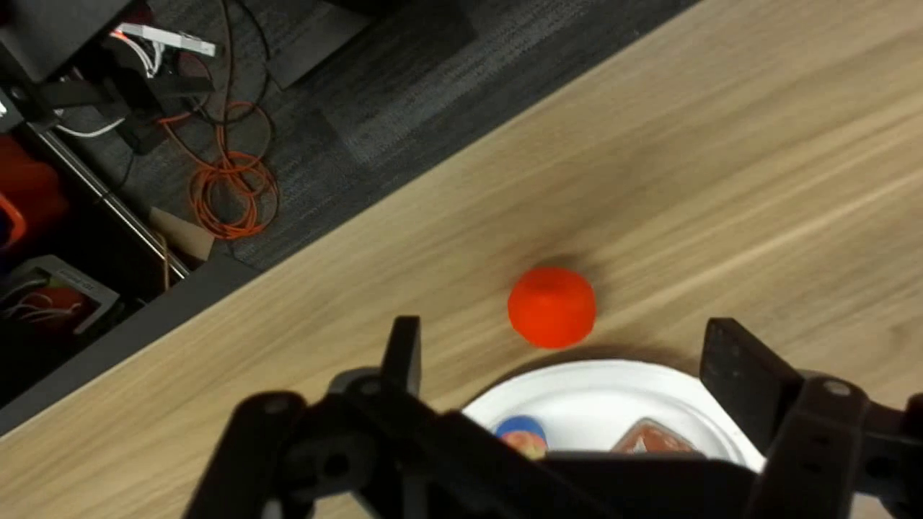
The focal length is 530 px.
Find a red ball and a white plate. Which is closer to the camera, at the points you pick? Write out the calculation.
Red ball: pixel (552, 300), depth ≈ 25.1 cm
White plate: pixel (588, 397), depth ≈ 31.4 cm
Depths: 25.1 < 31.4
Closer: red ball
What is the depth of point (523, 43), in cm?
124.6
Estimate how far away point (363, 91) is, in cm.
130.6
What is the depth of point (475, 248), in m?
0.29
